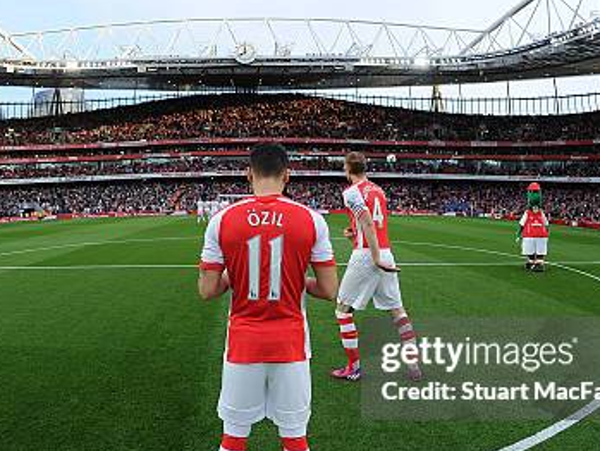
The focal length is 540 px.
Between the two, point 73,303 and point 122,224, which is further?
point 122,224

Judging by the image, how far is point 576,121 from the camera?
241 feet

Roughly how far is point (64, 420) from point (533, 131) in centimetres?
7720

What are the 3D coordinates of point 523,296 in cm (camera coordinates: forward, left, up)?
(1272, -509, -165)

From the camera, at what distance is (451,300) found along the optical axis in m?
12.1

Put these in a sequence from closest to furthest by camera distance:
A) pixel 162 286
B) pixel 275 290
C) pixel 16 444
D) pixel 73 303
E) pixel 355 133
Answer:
pixel 275 290 → pixel 16 444 → pixel 73 303 → pixel 162 286 → pixel 355 133

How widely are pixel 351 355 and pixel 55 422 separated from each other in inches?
143

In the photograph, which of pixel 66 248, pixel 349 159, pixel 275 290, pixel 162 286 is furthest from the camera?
pixel 66 248

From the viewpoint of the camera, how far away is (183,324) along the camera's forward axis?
10024 millimetres

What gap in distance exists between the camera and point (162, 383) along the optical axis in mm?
6886

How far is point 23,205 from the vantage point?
5871 centimetres

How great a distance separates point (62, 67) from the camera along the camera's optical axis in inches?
2613

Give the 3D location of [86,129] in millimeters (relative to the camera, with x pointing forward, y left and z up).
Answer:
(77890, 31033, 13795)

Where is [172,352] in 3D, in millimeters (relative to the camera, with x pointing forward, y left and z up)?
(8284, 1993, -1977)

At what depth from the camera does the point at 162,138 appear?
7566cm

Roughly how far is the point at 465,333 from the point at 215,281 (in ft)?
22.1

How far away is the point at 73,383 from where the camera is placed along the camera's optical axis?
22.4 feet

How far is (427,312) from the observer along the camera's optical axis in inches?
427

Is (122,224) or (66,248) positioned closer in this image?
(66,248)

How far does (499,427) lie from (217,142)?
71534mm

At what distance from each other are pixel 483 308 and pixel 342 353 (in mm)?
4408

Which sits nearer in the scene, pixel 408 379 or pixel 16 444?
pixel 16 444

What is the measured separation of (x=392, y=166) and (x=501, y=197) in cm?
1458
